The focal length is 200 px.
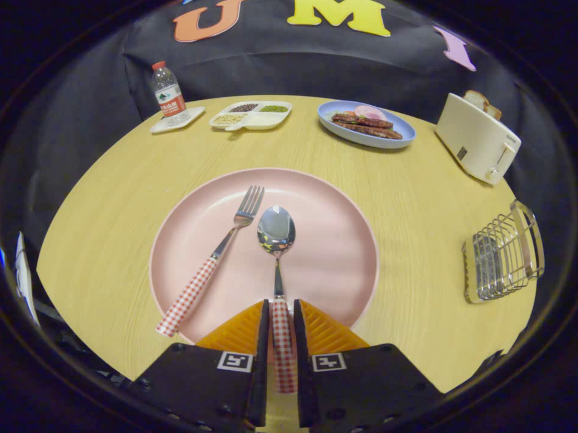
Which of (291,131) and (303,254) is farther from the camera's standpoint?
(291,131)

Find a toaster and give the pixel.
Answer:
[476,141]

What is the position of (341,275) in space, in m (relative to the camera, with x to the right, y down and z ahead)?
(0.047, 0.059, 0.160)

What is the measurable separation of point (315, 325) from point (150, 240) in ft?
0.69

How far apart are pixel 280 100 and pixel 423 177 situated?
437 millimetres

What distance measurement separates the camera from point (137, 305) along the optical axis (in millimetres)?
139

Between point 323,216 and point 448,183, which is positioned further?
point 448,183

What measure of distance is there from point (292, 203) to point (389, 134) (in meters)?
0.23

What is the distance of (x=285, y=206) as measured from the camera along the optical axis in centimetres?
20.8

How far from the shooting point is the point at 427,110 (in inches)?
19.21

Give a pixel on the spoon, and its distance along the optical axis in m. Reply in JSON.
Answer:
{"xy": [277, 240], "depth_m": 0.181}

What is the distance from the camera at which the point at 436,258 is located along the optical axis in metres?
0.17

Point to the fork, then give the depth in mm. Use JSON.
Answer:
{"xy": [216, 258], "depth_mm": 163}

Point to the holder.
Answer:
(502,252)

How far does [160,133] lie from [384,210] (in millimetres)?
512

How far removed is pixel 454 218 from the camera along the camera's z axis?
0.21 meters

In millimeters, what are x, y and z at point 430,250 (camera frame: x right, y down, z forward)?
(167, 45, 181)

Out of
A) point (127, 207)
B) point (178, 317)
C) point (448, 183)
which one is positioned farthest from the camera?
point (448, 183)

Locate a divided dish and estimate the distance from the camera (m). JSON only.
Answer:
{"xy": [253, 115], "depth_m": 0.350}

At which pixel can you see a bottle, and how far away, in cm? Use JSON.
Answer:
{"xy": [169, 95], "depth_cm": 29.0}

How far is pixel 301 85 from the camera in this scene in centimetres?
53.2

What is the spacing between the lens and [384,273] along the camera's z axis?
16.9 cm

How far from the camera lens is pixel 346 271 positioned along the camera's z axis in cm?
16.1
